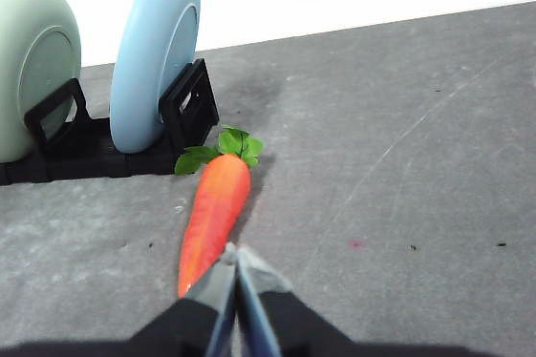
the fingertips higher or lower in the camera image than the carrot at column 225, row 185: lower
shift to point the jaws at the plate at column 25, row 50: left by 7.7 in and up by 1.4 in
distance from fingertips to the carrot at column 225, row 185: 8.1 in
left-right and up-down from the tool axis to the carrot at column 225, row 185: left by 0.4 in and down by 2.3 in
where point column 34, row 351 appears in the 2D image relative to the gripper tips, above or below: below
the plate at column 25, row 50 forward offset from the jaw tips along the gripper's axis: 11.7 in
